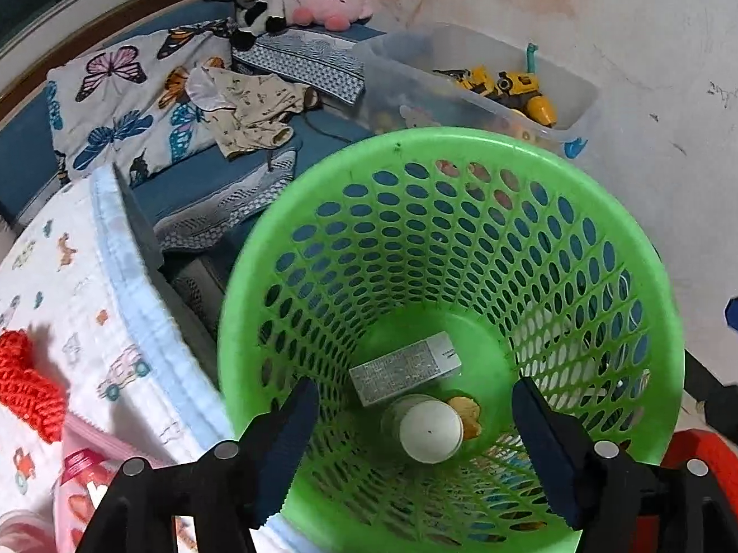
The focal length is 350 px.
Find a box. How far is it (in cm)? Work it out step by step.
Position in the image: (406, 368)
Edges: (356, 390), (455, 350)
Size in pixels = √((455 − 356)² + (390 − 350)²) = 107 px
Physical size ≈ 10.6 cm
Depth = focal length × physical size / size in pixels = 350 × 10.6 / 107 = 34.7 cm
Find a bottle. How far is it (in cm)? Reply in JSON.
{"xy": [431, 430], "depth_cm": 26.0}
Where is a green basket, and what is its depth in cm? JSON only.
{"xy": [627, 250], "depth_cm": 19.7}
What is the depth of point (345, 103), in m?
0.72
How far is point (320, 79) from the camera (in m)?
0.71
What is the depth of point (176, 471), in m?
0.06
